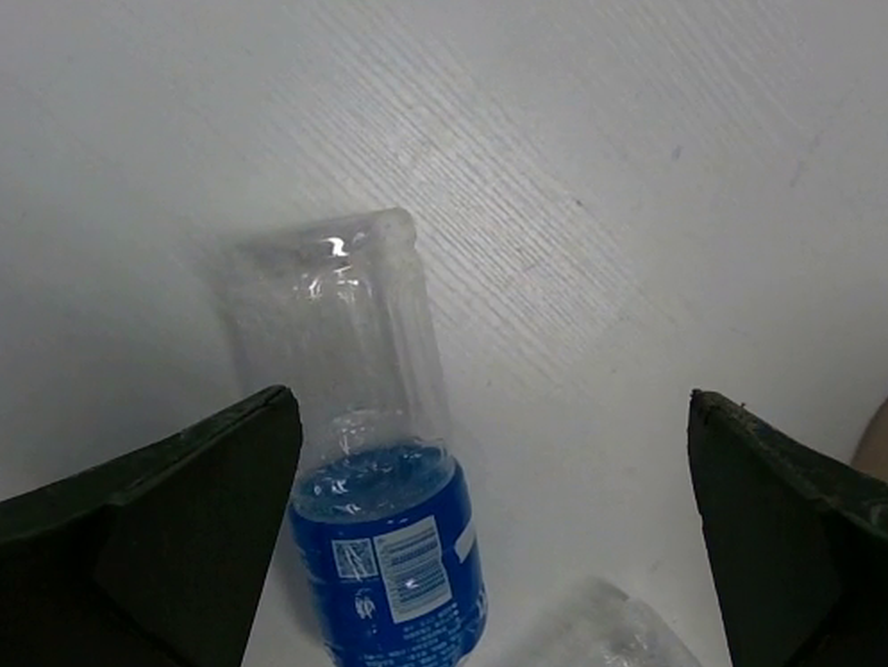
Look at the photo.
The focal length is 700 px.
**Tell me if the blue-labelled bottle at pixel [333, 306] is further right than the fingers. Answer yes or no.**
No.

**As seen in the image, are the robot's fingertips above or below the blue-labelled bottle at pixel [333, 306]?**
The robot's fingertips appear below the blue-labelled bottle at pixel [333, 306] in the image.

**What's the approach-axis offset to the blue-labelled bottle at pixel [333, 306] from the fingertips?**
97 millimetres more.

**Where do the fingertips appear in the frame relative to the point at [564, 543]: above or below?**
In the frame, the fingertips are above the point at [564, 543].

